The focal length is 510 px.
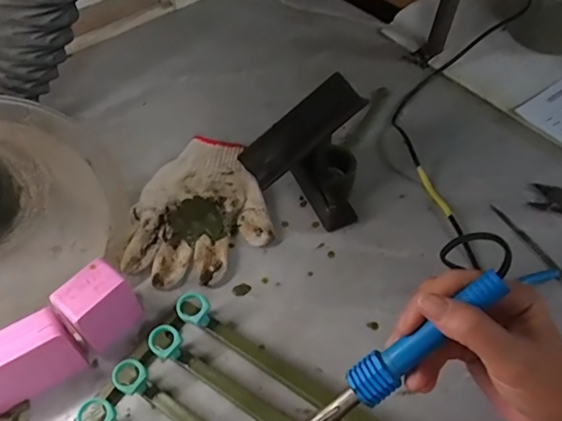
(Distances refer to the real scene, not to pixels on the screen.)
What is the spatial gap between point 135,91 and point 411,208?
0.405 m

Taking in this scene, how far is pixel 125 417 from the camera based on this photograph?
428mm

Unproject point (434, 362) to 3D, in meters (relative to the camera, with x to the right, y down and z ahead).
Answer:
(0.097, 0.096, 0.318)

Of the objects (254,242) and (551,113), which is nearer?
(254,242)

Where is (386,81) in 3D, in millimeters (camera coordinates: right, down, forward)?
(152, -187, 731)

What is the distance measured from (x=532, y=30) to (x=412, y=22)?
0.178 metres

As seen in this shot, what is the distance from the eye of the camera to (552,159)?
595 millimetres

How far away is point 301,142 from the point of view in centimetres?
53.1

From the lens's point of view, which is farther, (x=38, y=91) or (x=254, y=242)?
(x=38, y=91)

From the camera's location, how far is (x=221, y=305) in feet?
1.618

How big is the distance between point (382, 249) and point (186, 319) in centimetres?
21.2

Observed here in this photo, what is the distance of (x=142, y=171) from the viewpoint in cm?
62.2

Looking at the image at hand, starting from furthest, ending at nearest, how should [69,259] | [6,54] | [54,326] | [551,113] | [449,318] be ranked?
1. [551,113]
2. [6,54]
3. [69,259]
4. [54,326]
5. [449,318]

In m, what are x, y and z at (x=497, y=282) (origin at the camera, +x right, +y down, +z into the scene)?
(0.124, 0.041, 0.290)

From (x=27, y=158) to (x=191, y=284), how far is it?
19.3 centimetres

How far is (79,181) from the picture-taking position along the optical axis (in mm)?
457

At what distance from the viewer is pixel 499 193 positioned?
22.23 inches

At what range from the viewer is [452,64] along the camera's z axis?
28.61 inches

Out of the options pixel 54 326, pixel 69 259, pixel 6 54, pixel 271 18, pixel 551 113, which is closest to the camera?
pixel 54 326

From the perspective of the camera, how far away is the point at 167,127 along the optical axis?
66.7 cm

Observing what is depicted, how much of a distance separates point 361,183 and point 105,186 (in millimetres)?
282

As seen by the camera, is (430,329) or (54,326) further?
(54,326)

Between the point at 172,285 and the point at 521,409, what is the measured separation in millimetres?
321
